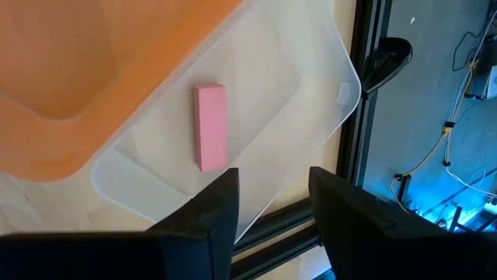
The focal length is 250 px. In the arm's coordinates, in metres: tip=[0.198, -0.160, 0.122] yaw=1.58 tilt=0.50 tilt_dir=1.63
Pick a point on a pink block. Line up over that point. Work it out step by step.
Pink block: at (210, 126)
Where the gripper would land: (188, 116)
Offset right in the picture ≈ 0.016 m
Offset up in the picture ≈ -0.007 m
Picture right, in the arm's axes = (cos(yaw), sin(yaw)) = (cos(1.58), sin(1.58)) = (-0.009, 1.000)
Picture up, in the arm's axes = (-sin(yaw), cos(yaw)) = (-1.000, -0.009)
Move = offset right × picture right + offset up × picture up = 0.016 × (-0.009, 1.000) + (-0.007) × (-1.000, -0.009) = (0.007, 0.016) m
New position = tip + move = (0.198, -0.160) + (0.007, 0.016) = (0.205, -0.144) m
Length of the move = √(0.007² + 0.016²) = 0.017 m
Lined up before moving (within 0.02 m)? 0.017 < 0.02, so yes
